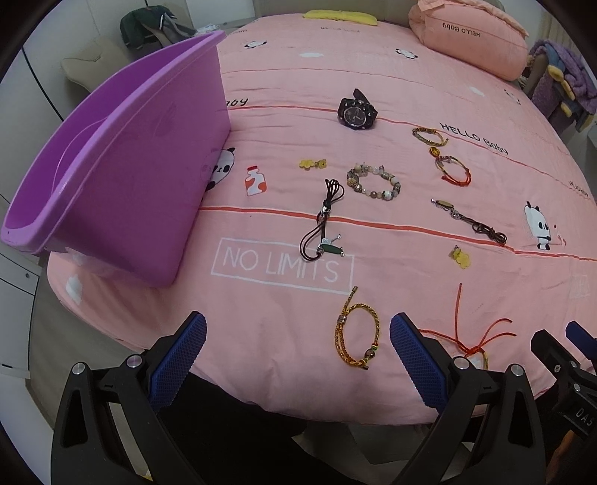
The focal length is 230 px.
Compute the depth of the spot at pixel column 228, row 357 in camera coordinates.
21.1 centimetres
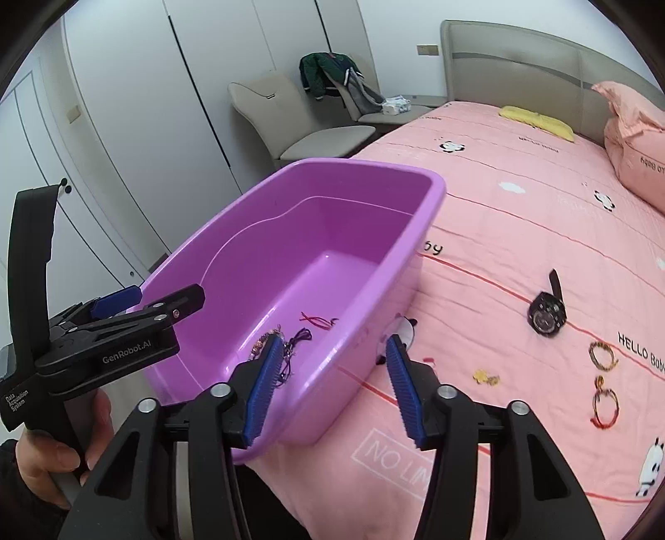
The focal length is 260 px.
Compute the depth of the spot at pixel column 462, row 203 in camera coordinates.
52.0 centimetres
